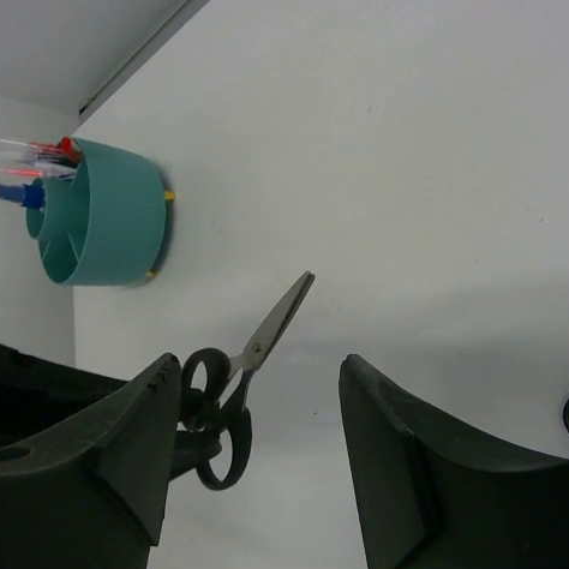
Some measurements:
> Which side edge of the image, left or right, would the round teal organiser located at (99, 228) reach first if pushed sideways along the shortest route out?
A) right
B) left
B)
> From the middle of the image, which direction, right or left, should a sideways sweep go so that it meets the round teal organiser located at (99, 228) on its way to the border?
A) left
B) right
A)
